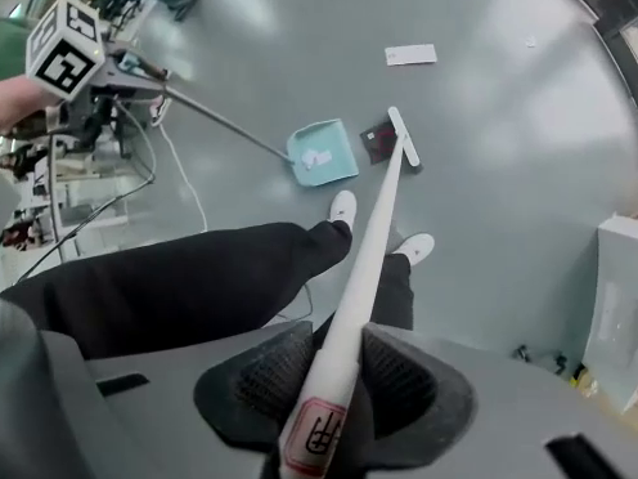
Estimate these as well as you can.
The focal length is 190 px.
Is the dustpan at pixel (319, 151)'s width under 610 millimetres? yes
